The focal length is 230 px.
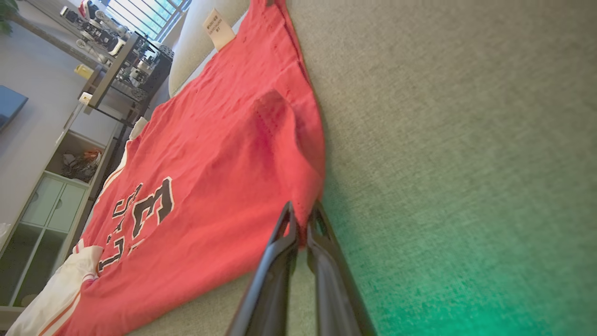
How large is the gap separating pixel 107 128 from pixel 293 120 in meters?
2.943

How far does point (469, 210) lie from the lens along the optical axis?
0.081 m

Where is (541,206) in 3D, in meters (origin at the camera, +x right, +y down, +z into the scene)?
(0.077, 0.012, 0.070)

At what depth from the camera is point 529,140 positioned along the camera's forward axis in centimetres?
7.6

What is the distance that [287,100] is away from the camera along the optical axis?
0.141 meters

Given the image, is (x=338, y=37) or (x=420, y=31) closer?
(x=420, y=31)

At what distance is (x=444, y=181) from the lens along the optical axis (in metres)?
0.088

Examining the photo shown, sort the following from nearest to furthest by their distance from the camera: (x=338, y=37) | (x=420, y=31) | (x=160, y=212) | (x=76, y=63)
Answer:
(x=420, y=31) → (x=338, y=37) → (x=160, y=212) → (x=76, y=63)

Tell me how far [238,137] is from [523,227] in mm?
134

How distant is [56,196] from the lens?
5.885ft

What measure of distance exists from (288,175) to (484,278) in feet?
0.275

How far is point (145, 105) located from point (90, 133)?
566 millimetres

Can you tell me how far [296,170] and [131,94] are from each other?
299.7cm

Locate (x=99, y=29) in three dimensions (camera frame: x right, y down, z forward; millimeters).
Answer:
(-1969, -1369, 2189)

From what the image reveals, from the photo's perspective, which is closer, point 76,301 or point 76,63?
point 76,301

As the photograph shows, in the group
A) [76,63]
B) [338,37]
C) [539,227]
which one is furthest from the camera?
[76,63]

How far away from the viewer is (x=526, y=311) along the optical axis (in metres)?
0.064

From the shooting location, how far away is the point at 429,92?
0.102 m

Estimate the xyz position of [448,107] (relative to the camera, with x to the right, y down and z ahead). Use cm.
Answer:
(6.3, -2.5, 9.5)

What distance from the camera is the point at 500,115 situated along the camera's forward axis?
0.273ft

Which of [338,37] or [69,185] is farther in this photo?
[69,185]

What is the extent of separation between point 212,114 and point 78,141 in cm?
278.4

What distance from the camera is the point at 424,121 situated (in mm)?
99
